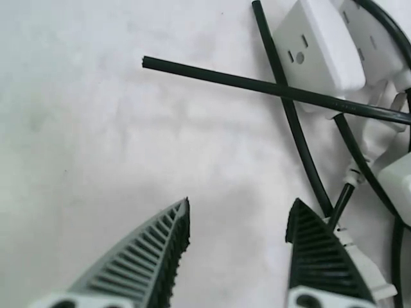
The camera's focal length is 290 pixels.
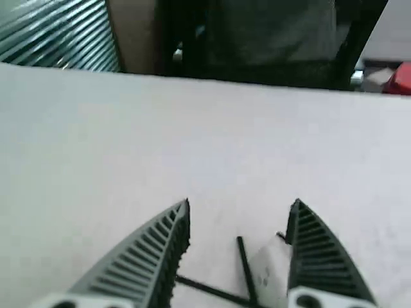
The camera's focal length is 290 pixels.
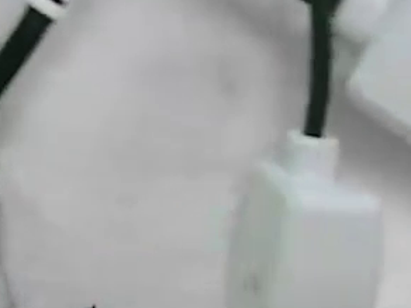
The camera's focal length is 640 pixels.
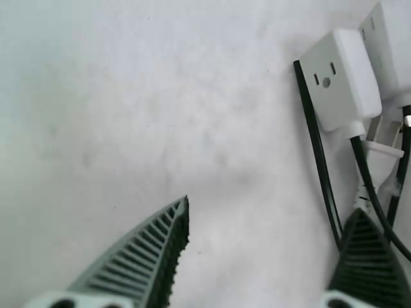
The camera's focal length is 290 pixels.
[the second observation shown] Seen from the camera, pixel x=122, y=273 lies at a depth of 87mm.
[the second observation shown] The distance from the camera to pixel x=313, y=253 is 93mm.
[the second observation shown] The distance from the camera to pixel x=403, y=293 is 212mm.
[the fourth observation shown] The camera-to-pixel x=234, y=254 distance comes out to 153mm.
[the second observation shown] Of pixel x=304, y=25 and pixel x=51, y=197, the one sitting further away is pixel x=304, y=25.
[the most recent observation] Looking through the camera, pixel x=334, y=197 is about 153mm away.
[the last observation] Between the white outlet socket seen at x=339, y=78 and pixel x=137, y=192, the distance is 116mm.
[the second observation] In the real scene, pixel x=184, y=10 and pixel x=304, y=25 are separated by 228mm, point to point.
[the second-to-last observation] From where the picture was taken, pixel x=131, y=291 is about 135mm away.
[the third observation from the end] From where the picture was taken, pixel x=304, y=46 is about 572mm away.
